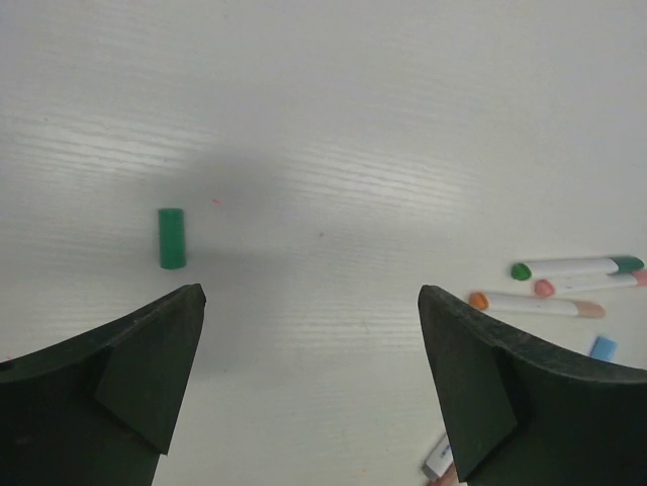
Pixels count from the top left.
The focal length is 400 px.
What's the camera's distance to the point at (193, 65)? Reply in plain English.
Seen from the camera, the point at (193, 65) lies at a depth of 194 millimetres.
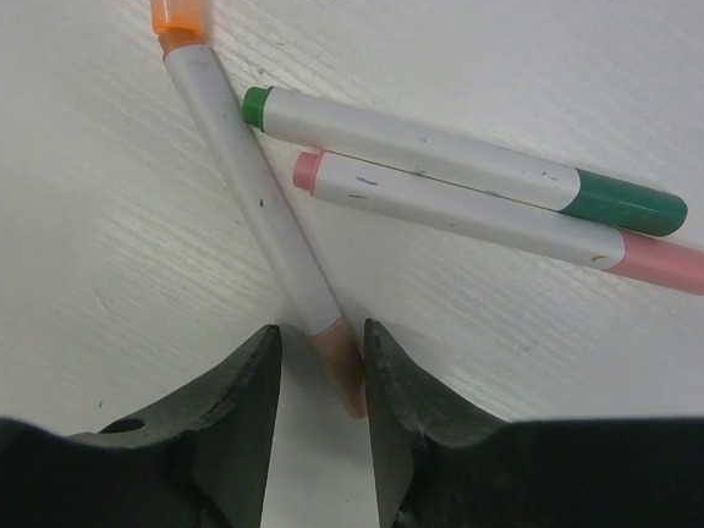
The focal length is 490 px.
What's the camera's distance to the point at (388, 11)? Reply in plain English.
Seen from the camera, the point at (388, 11) lies at a depth of 128 millimetres.
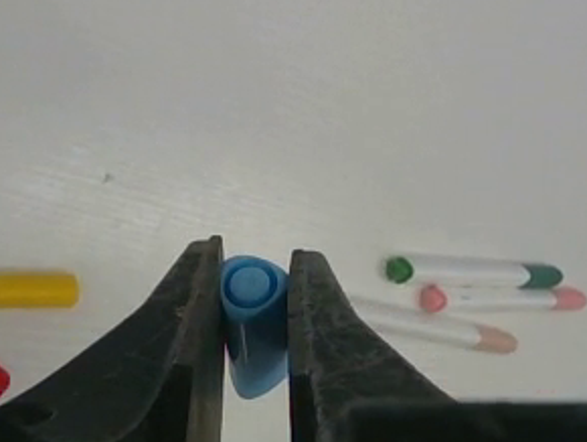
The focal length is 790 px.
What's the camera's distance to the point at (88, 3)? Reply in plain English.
Seen from the camera, the point at (88, 3) lies at a depth of 290 millimetres.
